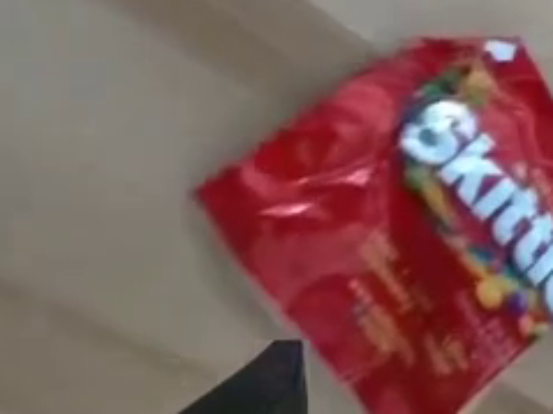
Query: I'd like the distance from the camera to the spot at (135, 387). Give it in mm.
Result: Roughly 159 mm.
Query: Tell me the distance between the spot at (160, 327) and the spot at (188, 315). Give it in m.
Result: Roughly 0.006 m.
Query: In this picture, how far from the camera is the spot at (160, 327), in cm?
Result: Roughly 15.7 cm.
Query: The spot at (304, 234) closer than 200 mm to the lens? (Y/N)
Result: Y.
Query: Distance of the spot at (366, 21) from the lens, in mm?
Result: Roughly 147 mm.
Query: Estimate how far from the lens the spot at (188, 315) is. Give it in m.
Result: Roughly 0.157 m.
